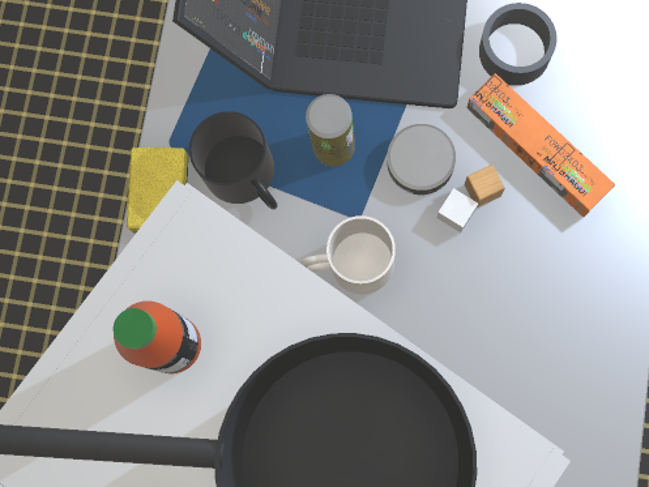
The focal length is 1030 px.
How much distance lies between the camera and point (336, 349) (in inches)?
34.88

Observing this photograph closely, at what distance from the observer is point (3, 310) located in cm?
224.9

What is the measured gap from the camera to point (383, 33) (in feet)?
4.33

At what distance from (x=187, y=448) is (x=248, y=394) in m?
0.07

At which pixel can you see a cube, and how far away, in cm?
[457,210], 125.1 cm

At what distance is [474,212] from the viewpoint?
128.5cm

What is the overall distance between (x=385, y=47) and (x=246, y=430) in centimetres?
60.6

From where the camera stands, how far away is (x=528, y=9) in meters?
1.28

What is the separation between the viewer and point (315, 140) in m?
1.21

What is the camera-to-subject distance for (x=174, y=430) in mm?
910

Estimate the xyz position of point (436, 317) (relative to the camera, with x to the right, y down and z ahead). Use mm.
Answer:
(138, 92, 1264)

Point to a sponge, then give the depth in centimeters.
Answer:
(153,180), 128.3 centimeters

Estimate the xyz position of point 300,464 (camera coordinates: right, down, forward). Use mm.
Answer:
(-20, 191, 895)

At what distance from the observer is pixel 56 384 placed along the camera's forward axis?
0.92 metres

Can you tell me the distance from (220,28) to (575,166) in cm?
45.7

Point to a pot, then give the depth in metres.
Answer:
[316,451], 0.896 metres
